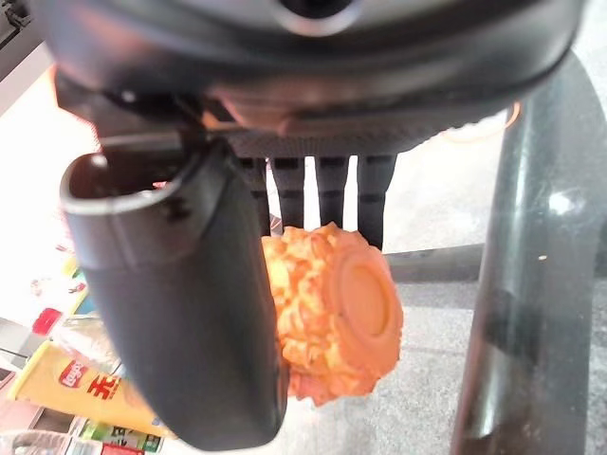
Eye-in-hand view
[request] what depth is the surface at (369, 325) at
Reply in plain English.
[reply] Approximately 9.3 cm.
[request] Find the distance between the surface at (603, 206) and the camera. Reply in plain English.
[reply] Estimated at 11.9 cm.
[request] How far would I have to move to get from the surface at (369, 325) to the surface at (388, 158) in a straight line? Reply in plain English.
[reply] Around 6.2 cm, point to point.
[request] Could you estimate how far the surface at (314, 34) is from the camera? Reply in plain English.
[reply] Close to 3.9 cm.
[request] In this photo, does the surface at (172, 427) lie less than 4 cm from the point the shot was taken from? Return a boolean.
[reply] false
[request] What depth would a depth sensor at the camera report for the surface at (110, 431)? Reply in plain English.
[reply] The surface at (110, 431) sits about 34.5 cm away.
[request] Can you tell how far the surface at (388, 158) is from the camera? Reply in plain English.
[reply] About 10.9 cm.
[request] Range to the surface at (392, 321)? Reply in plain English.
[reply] Estimated at 10.2 cm.
